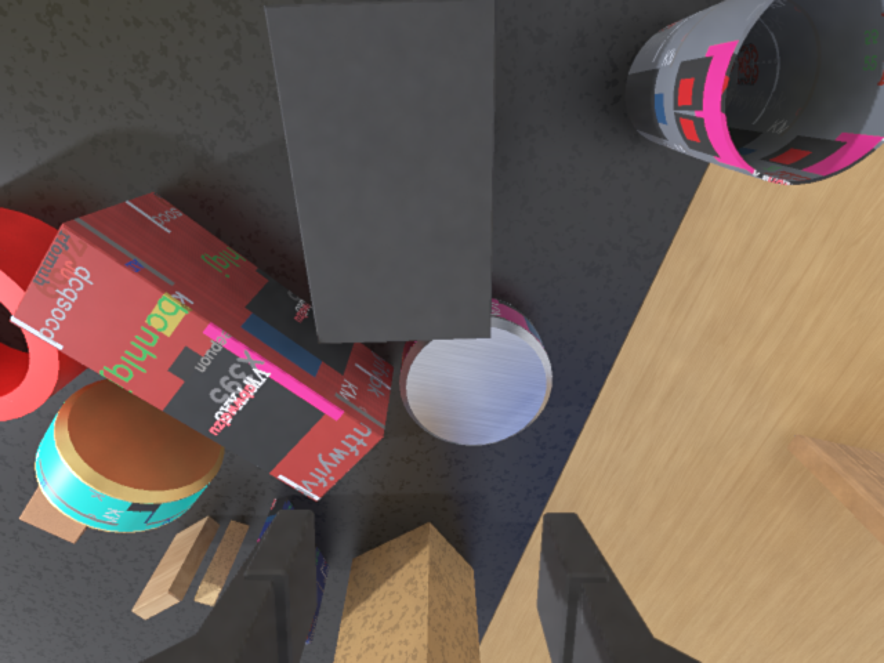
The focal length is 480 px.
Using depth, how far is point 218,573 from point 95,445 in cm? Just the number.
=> 13
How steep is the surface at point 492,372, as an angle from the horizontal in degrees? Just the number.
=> 0
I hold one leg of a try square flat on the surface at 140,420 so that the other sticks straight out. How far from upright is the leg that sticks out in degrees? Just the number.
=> 90
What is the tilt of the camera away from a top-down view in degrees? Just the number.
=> 26
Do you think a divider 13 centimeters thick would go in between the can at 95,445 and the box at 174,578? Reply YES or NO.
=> NO
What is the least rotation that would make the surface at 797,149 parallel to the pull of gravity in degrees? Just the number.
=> 2
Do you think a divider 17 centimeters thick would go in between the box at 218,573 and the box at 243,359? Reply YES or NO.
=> NO
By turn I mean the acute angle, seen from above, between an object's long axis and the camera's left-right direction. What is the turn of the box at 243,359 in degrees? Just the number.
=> 42
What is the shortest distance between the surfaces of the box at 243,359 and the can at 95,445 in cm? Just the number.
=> 4
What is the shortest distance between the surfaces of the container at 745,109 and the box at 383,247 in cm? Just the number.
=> 7
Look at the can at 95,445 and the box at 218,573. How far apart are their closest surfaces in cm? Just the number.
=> 6
